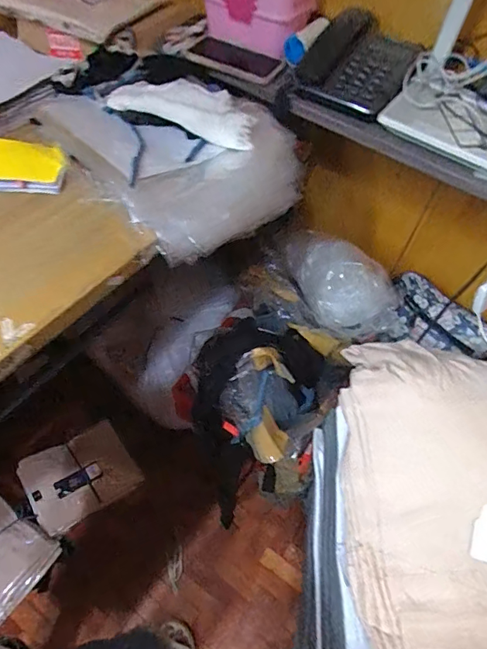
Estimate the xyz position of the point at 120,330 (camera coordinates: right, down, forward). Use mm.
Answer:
(-360, 20, 1250)

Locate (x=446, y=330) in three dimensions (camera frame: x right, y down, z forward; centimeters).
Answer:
(43.2, 1.3, 92.3)

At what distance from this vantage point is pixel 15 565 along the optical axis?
1.037 m

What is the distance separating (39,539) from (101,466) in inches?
9.17

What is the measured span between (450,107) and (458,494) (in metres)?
0.533

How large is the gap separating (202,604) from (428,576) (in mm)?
759

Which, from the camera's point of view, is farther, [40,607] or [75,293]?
[40,607]

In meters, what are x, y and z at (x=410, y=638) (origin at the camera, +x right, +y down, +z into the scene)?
(0.183, 0.345, 0.460)

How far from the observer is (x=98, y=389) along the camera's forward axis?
1.314m

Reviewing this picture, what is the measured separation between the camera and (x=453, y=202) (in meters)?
0.879

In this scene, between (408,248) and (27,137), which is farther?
(408,248)

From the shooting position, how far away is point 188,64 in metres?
0.771

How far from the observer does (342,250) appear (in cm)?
81.4

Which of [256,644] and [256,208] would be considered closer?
[256,208]

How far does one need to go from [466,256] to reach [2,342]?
3.005 ft

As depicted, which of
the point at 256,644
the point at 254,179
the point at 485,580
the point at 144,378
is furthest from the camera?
the point at 144,378

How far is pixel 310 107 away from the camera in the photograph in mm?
679

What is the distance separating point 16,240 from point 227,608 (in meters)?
0.998

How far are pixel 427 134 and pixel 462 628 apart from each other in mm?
631

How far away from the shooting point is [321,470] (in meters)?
0.752

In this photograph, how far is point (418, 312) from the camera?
3.071 ft

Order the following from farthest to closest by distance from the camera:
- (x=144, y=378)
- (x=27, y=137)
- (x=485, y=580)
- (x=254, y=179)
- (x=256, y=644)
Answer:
(x=144, y=378) → (x=256, y=644) → (x=27, y=137) → (x=254, y=179) → (x=485, y=580)

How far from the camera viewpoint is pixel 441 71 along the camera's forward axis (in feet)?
2.230
